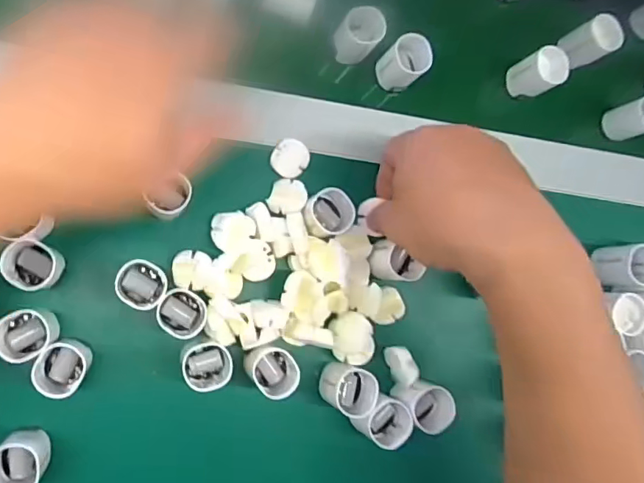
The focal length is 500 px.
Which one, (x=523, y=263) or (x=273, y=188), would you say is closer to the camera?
(x=523, y=263)

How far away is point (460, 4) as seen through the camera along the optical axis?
0.548 m

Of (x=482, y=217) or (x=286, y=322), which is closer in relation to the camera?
(x=482, y=217)

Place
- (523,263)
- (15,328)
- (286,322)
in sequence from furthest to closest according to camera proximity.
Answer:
(286,322) → (15,328) → (523,263)

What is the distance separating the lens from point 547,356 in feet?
0.830

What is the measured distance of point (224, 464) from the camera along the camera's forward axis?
0.373 metres

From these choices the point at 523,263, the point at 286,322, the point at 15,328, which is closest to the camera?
the point at 523,263

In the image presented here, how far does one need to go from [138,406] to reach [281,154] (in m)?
0.220

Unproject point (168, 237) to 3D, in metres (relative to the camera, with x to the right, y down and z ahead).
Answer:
(-0.109, -0.003, 0.339)

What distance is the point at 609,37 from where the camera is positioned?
1.435 feet

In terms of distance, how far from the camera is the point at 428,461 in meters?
0.389

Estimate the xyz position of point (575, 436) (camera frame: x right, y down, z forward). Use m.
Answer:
(0.116, 0.091, 0.257)

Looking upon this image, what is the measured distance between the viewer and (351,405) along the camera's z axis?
1.129ft

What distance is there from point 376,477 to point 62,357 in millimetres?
235

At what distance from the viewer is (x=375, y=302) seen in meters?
0.357

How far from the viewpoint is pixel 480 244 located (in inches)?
10.40

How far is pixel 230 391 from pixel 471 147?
24.5 cm

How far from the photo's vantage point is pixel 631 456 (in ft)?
0.834

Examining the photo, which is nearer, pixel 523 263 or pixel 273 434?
pixel 523 263

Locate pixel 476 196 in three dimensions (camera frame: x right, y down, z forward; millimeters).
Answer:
(76, -23, 269)

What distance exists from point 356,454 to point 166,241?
0.670 feet

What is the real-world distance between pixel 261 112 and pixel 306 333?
158mm

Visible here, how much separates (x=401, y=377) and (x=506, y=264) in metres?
0.142
